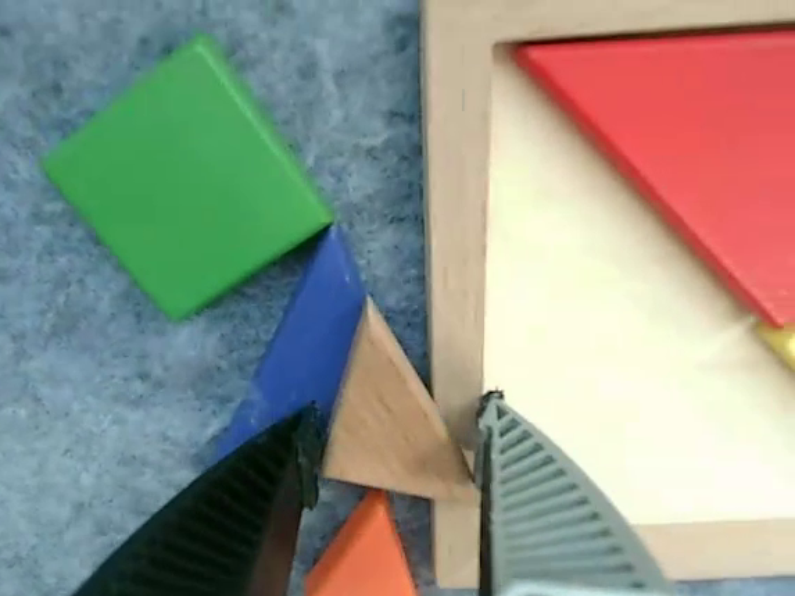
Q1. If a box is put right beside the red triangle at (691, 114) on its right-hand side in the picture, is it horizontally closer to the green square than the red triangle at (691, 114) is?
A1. no

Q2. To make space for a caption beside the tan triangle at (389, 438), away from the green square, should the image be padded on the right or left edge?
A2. right

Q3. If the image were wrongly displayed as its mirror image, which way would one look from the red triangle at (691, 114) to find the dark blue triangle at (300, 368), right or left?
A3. right

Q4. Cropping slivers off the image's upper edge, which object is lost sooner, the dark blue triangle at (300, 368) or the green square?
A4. the green square

